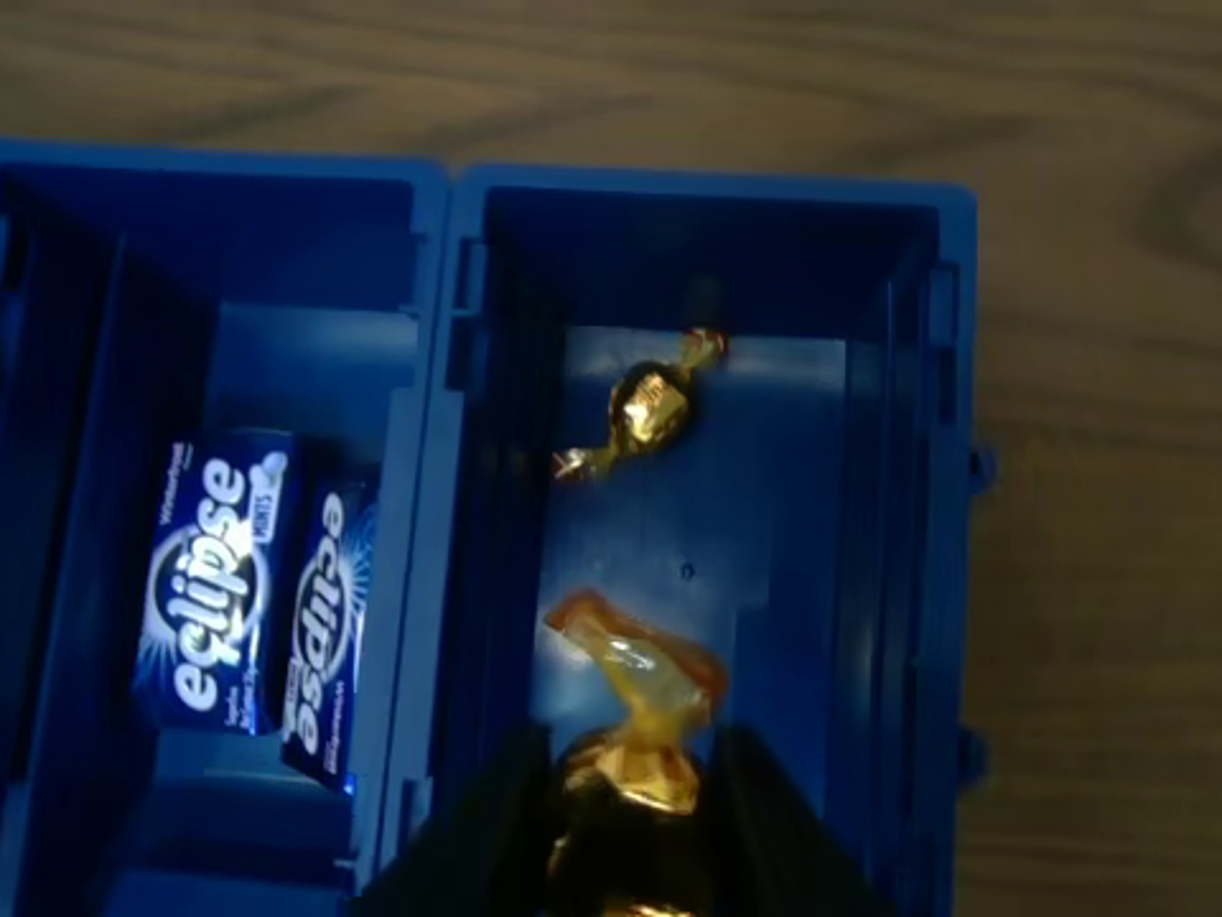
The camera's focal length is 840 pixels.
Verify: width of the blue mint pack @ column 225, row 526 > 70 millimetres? Nope
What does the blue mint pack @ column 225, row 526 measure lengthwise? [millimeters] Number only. 75
